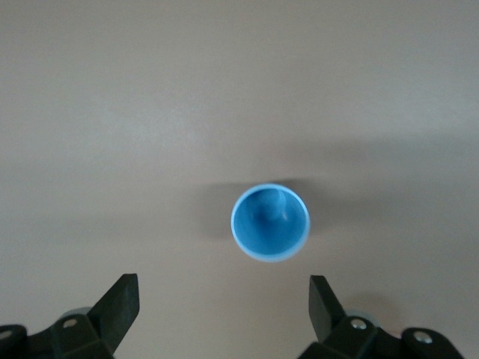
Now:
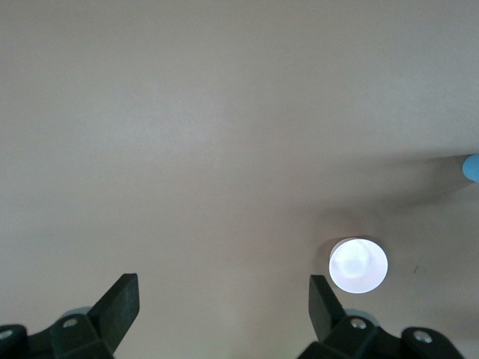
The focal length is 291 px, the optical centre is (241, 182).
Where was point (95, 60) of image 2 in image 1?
[10, 56]
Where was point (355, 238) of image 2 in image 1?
hidden
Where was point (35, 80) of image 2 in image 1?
out of view
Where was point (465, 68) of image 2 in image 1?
out of view
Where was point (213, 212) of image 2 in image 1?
[189, 292]
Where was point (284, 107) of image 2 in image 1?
[302, 142]
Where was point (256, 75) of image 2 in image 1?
[261, 91]
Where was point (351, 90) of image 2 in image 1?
[406, 121]
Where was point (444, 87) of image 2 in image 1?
out of view
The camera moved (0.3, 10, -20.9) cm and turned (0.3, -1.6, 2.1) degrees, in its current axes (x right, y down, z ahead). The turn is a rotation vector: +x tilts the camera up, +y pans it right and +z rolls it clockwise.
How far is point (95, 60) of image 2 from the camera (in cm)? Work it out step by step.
Same point in image 1: (10, 56)
Lens distortion: small
Without the rotation = (10, 56) rotated by (-0.3, 1.6, -2.1) degrees = (19, 69)
Disparity in x = 19 - 95 = -76 px
Pixels from centre = 19 - 241 = -222 px
Depth = (focal length * move right - pixels from centre * move ahead) / disparity = (291 * 0.3 - (-222) * (-20.9)) / (-76) = (87.3 - 4639.8) / (-76) = -4552.5 / (-76) = 59.9 cm
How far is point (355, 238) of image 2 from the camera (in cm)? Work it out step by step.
Same point in image 1: hidden, so can't triangulate
Depth by eye ≈ 61.2 cm
